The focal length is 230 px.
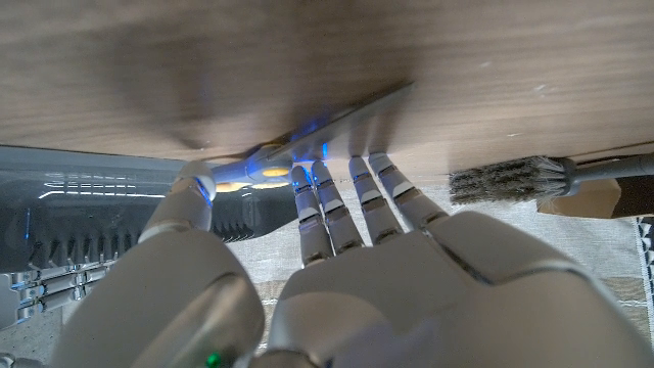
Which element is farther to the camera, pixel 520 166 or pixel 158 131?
pixel 520 166

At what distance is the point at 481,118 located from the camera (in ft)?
0.358

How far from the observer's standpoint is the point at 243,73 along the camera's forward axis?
0.064m

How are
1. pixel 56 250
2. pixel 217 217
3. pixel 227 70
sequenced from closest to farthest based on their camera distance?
1. pixel 227 70
2. pixel 56 250
3. pixel 217 217

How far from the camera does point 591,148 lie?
19.5 cm

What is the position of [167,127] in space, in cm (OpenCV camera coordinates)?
(-7.0, -2.6, 10.3)

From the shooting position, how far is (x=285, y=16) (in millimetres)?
45

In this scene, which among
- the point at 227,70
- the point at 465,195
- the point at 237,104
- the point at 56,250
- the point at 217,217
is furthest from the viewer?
the point at 217,217

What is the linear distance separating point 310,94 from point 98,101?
0.072m

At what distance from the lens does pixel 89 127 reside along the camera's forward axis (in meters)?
0.100

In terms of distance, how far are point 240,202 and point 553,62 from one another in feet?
1.265

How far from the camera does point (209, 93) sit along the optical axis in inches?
2.93

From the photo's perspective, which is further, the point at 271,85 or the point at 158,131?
the point at 158,131

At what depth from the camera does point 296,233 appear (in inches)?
25.28

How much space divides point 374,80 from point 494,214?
668mm

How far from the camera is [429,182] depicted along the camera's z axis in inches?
19.29

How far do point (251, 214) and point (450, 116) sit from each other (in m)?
0.349

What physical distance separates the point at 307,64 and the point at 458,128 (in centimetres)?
9.9

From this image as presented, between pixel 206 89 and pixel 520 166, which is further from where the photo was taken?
pixel 520 166

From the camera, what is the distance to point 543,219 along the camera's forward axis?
22.13 inches

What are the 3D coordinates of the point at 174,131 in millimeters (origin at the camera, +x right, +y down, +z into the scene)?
(-71, -25, 109)

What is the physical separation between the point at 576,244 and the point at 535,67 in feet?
2.433

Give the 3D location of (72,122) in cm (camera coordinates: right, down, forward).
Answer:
(-10.3, -2.5, 9.4)
